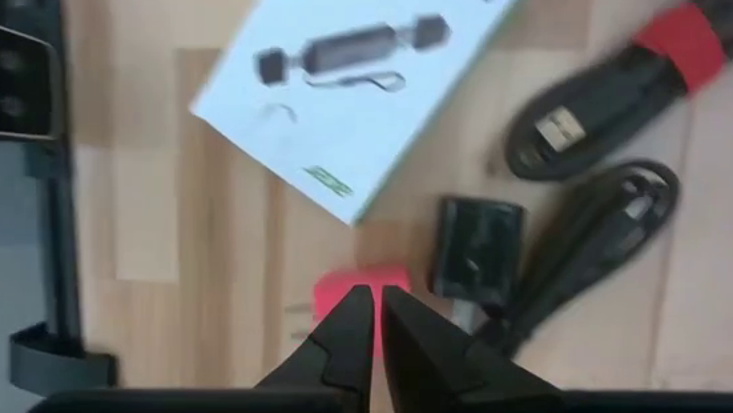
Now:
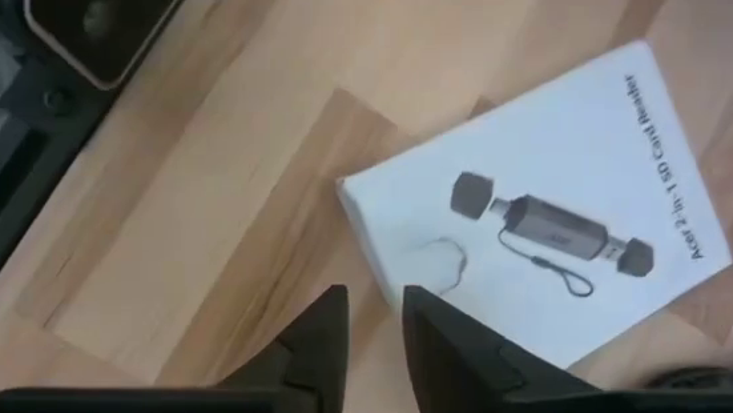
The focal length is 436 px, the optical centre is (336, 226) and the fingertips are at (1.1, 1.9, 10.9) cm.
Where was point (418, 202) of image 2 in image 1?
[243, 93]
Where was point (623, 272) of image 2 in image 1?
[423, 50]
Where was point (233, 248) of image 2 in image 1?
[175, 189]
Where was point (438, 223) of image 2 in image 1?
[260, 98]
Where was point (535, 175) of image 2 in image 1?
[312, 19]
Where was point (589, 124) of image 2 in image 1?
out of view
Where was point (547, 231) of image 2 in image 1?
[340, 57]
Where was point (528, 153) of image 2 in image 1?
[298, 10]
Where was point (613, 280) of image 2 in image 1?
[418, 61]
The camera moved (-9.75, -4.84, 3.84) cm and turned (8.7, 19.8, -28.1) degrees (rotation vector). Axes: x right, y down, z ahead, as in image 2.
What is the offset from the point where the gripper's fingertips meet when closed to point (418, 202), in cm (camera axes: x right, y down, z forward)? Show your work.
Match in image 1: (243, 93)
Lens distortion: small
Without the rotation = (243, 93) rotated by (-8.7, -19.8, 28.1) degrees = (148, 82)
Shift in x = 148 - 418 = -270 px
Pixels from centre = 148 - 336 = -188 px
Depth = (focal length × move right - pixels from centre × move ahead) / shift = (436 × (-9.75) - (-188) × 3.84) / (-270) = (-4251 - (-721.92)) / (-270) = -3529.08 / (-270) = 13.1 cm
Right of the camera = (x - centre x) × depth / focal length = (418 - 336) × 13.1 / 436 = 2.5 cm
Down from the camera = (y - centre y) × depth / focal length = (202 - 226) × 13.1 / 436 = -0.7 cm
Offset = (right, down, depth) - fingertips = (2.5, -0.7, 13.1) - (1.1, 1.9, 10.9) = (1.4, -2.6, 2.2) cm
Between the fingers? no
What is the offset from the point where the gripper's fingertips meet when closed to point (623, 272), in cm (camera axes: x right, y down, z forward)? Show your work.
Match in image 1: (423, 50)
Lens distortion: small
Without the rotation = (423, 50) rotated by (-8.7, -19.8, 28.1) degrees = (328, 147)
Shift in x = 328 - 623 = -295 px
Pixels from centre = 328 - 336 = -8 px
Depth = (focal length × move right - pixels from centre × move ahead) / shift = (436 × (-9.75) - (-8) × 3.84) / (-295) = (-4251 - (-30.72)) / (-295) = -4220.28 / (-295) = 14.3 cm
Right of the camera = (x - centre x) × depth / focal length = (623 - 336) × 14.3 / 436 = 9.4 cm
Down from the camera = (y - centre y) × depth / focal length = (272 - 226) × 14.3 / 436 = 1.5 cm
Offset = (right, down, depth) - fingertips = (9.4, 1.5, 14.3) - (1.1, 1.9, 10.9) = (8.3, -0.4, 3.4) cm
Between the fingers? no
